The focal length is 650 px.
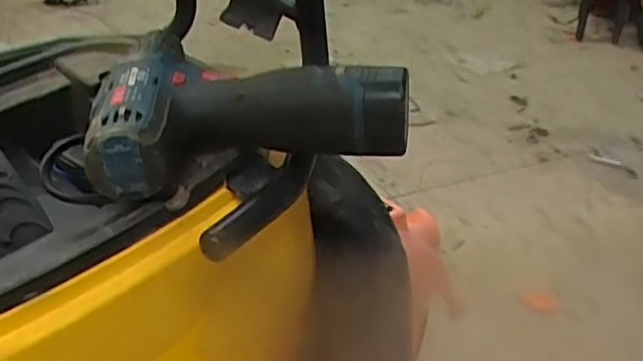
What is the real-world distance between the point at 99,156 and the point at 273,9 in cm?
19.0

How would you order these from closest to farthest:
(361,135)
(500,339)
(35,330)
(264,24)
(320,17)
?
(35,330)
(361,135)
(320,17)
(264,24)
(500,339)

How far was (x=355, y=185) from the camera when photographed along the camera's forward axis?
56.4 centimetres

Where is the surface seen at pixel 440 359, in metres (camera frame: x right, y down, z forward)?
(0.229, 0.344, 1.255)

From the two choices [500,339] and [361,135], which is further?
[500,339]

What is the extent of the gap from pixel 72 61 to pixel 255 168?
21.9cm

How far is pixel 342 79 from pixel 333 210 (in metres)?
0.18

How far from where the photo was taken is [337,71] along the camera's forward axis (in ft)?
1.21

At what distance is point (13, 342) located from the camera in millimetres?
330

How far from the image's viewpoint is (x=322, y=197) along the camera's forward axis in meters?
0.53

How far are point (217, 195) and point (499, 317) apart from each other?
115.9 cm

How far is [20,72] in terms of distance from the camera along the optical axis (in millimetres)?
523

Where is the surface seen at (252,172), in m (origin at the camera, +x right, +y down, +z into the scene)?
(-0.043, -0.005, 0.406)

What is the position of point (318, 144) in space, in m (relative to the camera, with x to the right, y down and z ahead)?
(-0.002, -0.021, 0.391)

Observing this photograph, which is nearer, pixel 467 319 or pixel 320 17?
pixel 320 17

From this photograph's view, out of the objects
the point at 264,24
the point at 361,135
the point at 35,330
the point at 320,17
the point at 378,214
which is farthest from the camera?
the point at 378,214

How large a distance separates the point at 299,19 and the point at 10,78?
248 mm

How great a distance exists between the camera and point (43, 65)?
20.90 inches

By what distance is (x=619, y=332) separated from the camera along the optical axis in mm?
1529

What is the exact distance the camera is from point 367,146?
0.38 meters

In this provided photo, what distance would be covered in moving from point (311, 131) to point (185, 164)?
85 millimetres

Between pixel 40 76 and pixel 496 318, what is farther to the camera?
pixel 496 318

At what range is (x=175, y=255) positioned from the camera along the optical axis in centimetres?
37.8
